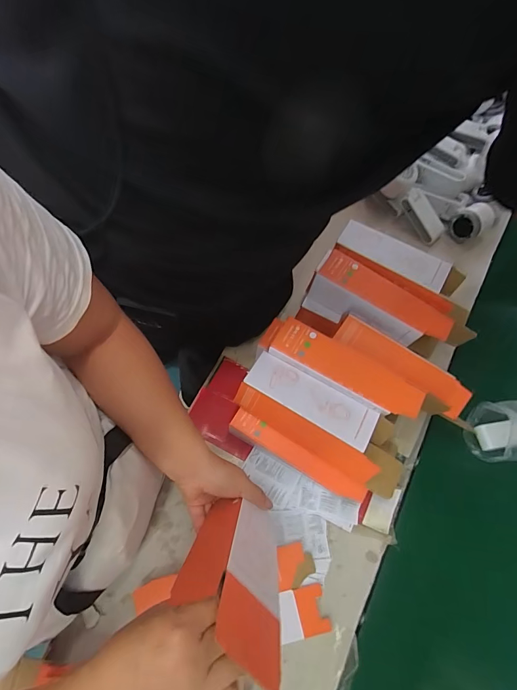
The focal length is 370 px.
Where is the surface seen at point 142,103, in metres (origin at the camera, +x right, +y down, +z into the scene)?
(-0.089, -0.178, 0.293)

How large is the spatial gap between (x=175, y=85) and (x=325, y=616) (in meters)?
0.585

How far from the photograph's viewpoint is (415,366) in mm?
527

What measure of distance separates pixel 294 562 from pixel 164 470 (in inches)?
9.10

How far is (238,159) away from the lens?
0.318 m

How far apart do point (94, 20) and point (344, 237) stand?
44.7 centimetres

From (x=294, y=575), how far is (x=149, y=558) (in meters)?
0.197

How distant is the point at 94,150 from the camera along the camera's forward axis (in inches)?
12.89

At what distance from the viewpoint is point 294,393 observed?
486 mm

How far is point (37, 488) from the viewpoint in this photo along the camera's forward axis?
18.5cm

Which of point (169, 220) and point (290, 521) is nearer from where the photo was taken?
point (169, 220)

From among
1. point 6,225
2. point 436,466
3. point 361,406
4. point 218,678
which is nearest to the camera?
point 6,225

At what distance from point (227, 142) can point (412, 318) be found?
0.378m

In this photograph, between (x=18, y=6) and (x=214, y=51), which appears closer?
(x=214, y=51)

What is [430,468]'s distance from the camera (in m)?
1.089

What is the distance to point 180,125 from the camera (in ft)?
0.982

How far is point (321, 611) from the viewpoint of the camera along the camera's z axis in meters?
0.461

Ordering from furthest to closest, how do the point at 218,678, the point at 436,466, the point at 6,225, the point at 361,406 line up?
1. the point at 436,466
2. the point at 361,406
3. the point at 218,678
4. the point at 6,225

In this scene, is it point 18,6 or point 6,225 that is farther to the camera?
point 18,6

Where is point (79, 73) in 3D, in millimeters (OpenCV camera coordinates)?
(-137, -202, 294)

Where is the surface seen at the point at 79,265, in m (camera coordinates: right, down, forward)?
(-0.138, -0.059, 0.278)

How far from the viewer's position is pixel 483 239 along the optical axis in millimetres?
782

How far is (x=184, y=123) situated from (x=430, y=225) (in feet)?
2.056
